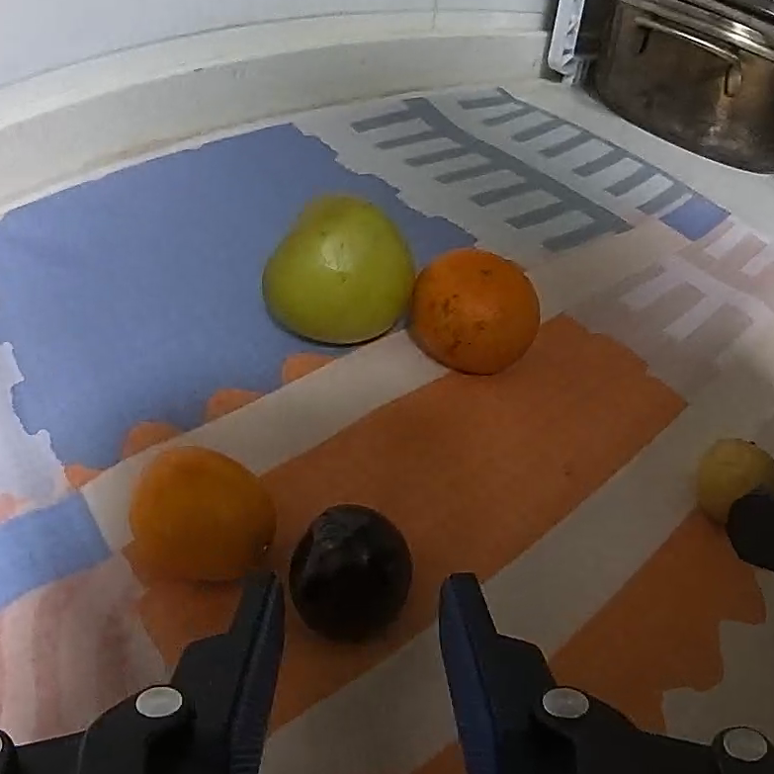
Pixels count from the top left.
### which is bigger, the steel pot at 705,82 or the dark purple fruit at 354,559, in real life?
steel pot

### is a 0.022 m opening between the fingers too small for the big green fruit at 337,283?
yes

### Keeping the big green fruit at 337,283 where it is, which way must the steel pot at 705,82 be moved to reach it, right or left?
left

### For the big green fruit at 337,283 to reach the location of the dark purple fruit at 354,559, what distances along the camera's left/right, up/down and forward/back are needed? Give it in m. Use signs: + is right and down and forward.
[0.005, 0.070, -0.049]

